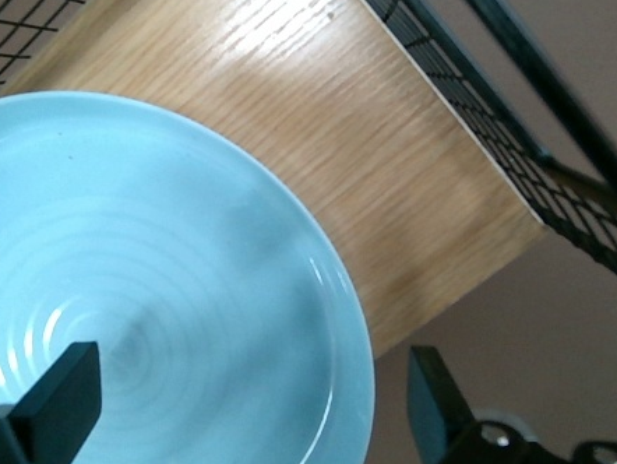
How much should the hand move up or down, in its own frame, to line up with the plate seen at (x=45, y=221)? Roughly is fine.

You'd move 0.04 metres up.

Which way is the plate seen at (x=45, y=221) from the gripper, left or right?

Pretty sure it's left.

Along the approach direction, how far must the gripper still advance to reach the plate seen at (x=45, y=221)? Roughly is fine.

That'd be 0.02 metres.

